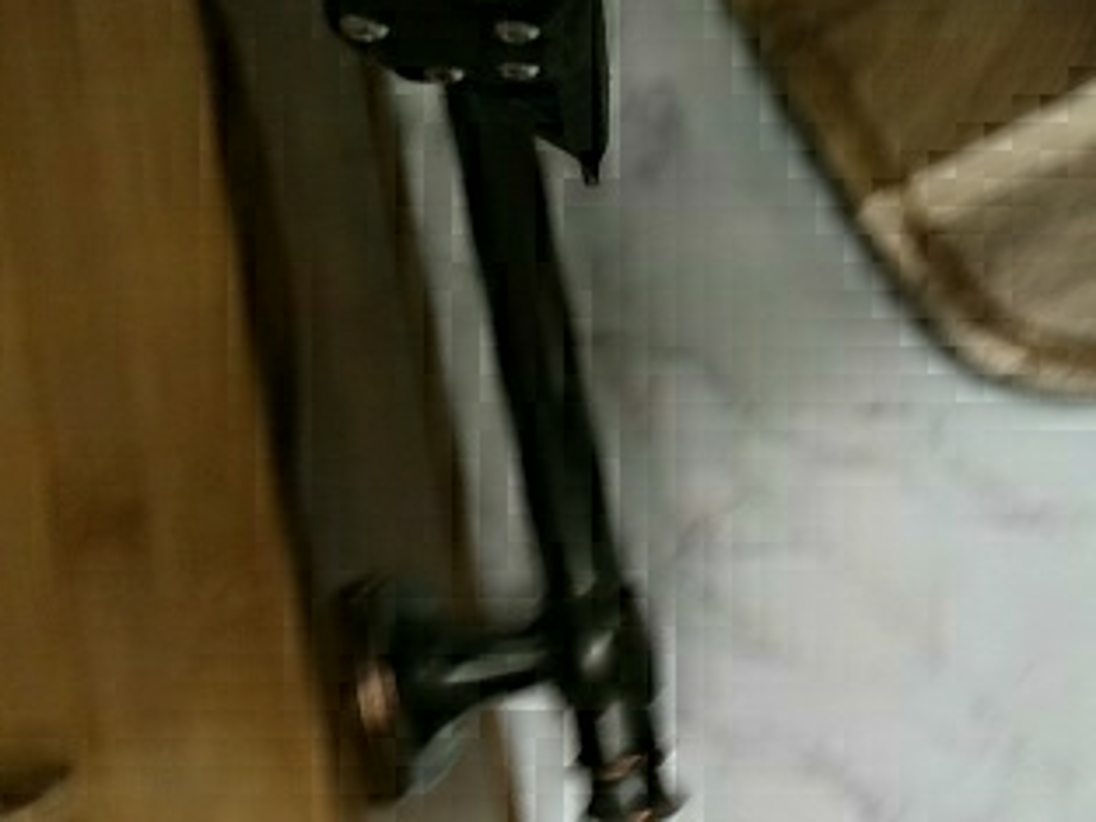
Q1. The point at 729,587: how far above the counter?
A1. About 0.0 centimeters.

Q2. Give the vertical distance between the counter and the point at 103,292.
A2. About 12.8 centimeters.

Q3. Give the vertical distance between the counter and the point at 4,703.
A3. About 12.9 centimeters.

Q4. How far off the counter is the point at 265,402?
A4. About 12.6 centimeters.

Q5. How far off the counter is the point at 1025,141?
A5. About 1.6 centimeters.

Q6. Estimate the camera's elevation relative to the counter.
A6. About 33.6 centimeters.

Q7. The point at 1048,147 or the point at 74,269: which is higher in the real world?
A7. The point at 74,269.

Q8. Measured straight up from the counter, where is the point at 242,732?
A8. About 12.8 centimeters.

